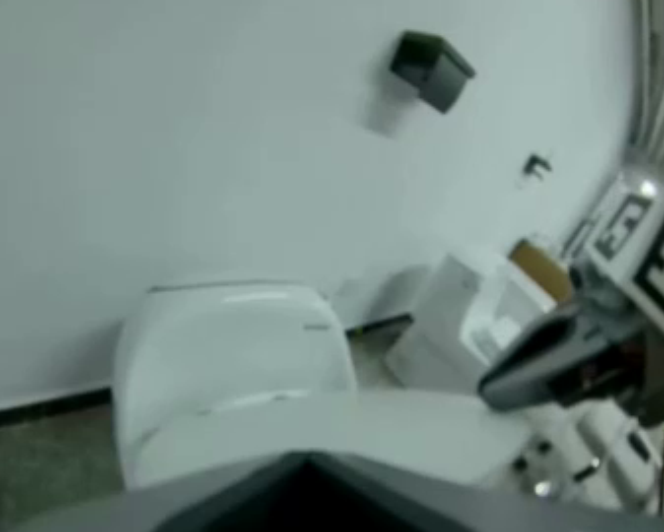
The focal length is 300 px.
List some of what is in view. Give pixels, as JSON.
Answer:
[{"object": "lid", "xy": [349, 426]}]

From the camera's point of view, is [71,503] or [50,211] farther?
[71,503]

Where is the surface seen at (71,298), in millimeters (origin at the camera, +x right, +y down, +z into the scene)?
(-537, 54, 482)

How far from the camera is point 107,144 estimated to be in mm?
391

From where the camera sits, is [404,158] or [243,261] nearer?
[243,261]

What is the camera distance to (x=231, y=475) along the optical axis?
3.07 inches

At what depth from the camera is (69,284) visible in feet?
1.53

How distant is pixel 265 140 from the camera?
22.09 inches

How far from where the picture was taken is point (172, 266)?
1.976 feet

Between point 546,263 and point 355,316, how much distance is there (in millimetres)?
1534

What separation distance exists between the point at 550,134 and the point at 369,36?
1276 millimetres

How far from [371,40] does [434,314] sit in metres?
0.89

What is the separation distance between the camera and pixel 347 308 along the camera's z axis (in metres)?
1.17

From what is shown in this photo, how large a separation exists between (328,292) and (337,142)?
51.3 centimetres

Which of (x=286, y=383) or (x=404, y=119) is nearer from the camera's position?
(x=286, y=383)

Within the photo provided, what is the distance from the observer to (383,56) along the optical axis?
0.58 meters

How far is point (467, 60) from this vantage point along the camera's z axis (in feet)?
2.35

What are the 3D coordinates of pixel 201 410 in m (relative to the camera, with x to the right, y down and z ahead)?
(-0.198, 0.220, 0.393)
